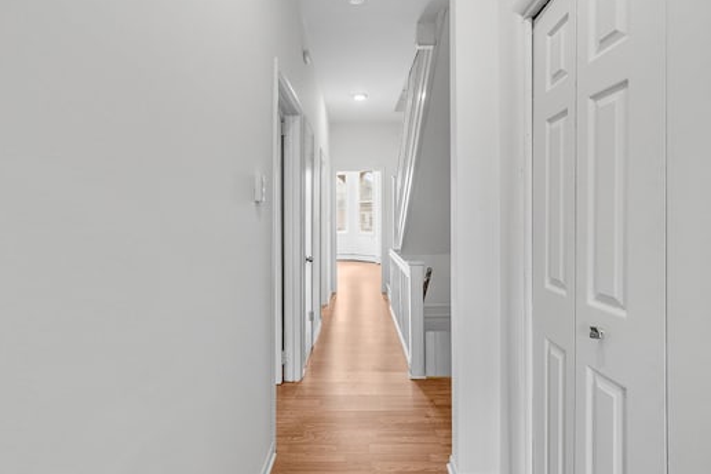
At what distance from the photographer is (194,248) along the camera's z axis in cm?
119

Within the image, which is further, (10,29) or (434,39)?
(434,39)

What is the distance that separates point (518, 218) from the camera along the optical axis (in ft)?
5.80

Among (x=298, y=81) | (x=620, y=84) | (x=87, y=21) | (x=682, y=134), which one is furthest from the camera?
(x=298, y=81)

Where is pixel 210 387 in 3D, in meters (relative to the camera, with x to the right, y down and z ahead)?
(-0.43, 0.44, 1.33)

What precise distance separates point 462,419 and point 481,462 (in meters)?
0.21

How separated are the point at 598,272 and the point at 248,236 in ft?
4.01

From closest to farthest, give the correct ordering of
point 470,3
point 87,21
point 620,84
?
point 87,21 < point 620,84 < point 470,3

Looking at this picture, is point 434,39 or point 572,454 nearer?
point 572,454

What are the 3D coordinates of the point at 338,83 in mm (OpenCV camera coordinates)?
(-204, -1795, 5140)

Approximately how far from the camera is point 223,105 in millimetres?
1423

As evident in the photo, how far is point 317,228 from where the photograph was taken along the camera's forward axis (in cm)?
483

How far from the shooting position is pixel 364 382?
132 inches

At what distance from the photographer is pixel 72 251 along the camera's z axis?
0.67m

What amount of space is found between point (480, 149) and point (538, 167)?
402mm

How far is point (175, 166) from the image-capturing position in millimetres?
1045

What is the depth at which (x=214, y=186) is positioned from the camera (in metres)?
1.34

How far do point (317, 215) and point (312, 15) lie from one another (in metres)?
2.06

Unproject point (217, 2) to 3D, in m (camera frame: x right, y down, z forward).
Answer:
(-0.43, -0.73, 1.34)

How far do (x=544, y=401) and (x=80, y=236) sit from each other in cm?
156

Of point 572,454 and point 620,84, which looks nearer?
point 620,84

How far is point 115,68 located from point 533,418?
1768 millimetres

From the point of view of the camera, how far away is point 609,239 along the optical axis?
1185mm
